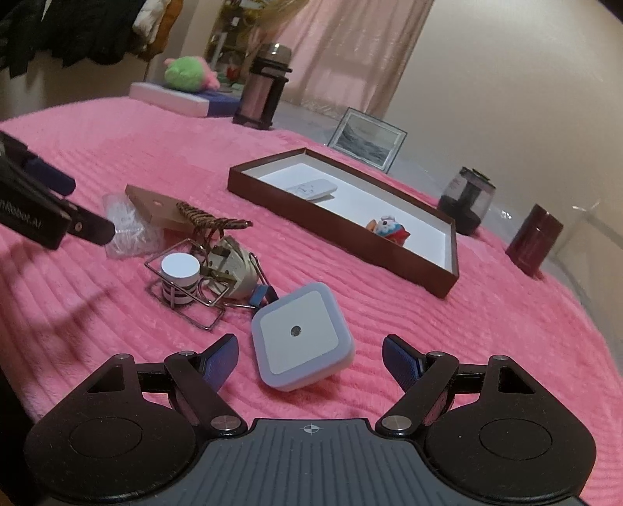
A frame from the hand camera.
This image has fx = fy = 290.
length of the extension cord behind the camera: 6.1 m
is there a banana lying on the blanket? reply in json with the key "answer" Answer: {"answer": "no"}
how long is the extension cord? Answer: 6.1 m
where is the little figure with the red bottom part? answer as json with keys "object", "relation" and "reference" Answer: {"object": "little figure", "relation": "in", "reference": "brown-rimmed box with a white inside"}
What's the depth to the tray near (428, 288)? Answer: 342 millimeters
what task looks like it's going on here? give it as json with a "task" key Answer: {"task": "seems to be sorting or picking up small items, maybe moving them into the shallow box"}
